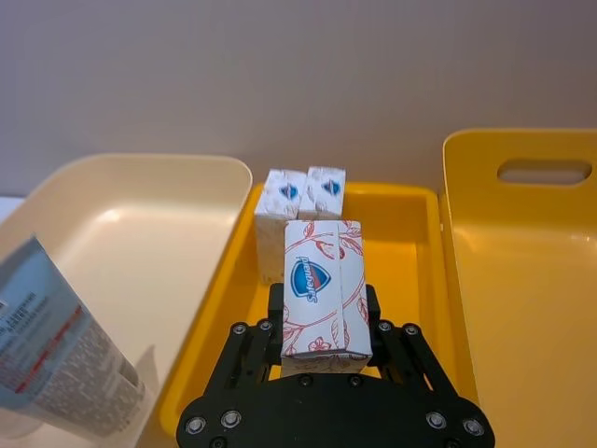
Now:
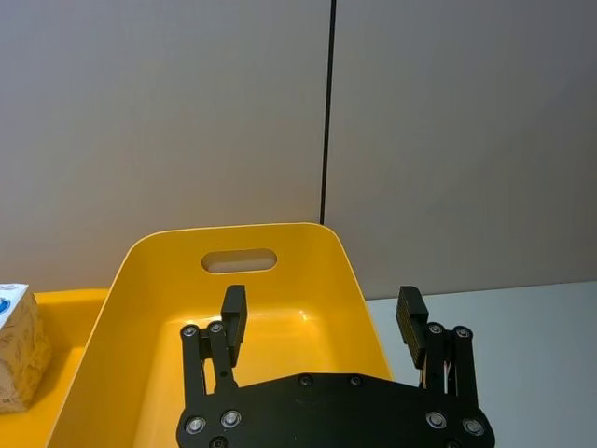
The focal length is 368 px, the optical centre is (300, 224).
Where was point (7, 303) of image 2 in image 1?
[337, 187]
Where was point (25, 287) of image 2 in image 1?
[344, 174]
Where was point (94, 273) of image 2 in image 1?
[380, 170]
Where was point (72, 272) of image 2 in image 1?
[359, 167]
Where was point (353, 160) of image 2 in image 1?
out of view
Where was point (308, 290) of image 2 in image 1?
out of view
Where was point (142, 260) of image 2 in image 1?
[447, 160]
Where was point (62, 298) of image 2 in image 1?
[360, 190]
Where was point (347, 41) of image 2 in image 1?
out of view
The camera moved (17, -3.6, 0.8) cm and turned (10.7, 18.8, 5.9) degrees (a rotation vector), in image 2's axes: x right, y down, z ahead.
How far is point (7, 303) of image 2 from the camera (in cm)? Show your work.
Same point in image 1: (337, 187)
Lens distortion: small
Without the rotation = (337, 187) rotated by (-10.7, -18.8, -5.9) degrees = (214, 259)
Disparity in x = 214 - 7 = 207 px
Pixels from centre = 214 - 300 = -86 px
Depth = (focal length * move right - pixels from centre * move ahead) / disparity = (368 * 17 - (-86) * 0.8) / 207 = (6256 - (-68.8)) / 207 = 6324.8 / 207 = 30.6 cm
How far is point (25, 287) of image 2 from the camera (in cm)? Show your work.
Same point in image 1: (344, 174)
Lens distortion: small
Without the rotation = (344, 174) rotated by (-10.7, -18.8, -5.9) degrees = (220, 245)
Disparity in x = 220 - 25 = 195 px
Pixels from centre = 220 - 300 = -80 px
Depth = (focal length * move right - pixels from centre * move ahead) / disparity = (368 * 17 - (-80) * 0.8) / 195 = (6256 - (-64)) / 195 = 6320 / 195 = 32.4 cm
